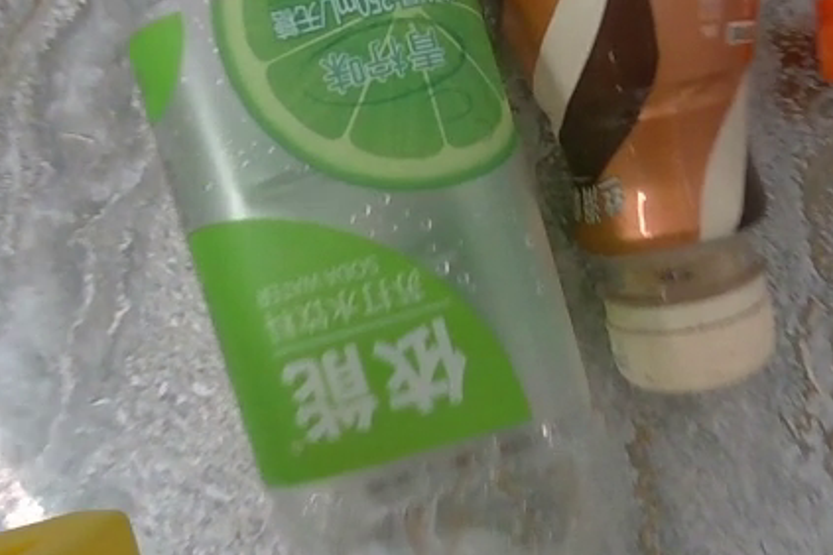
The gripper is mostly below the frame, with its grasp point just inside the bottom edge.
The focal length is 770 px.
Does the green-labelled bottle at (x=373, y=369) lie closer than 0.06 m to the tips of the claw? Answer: yes
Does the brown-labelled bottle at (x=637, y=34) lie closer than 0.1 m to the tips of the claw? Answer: yes
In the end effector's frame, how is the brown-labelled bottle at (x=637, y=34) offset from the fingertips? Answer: 0.019 m right, 0.051 m up and 0.056 m forward
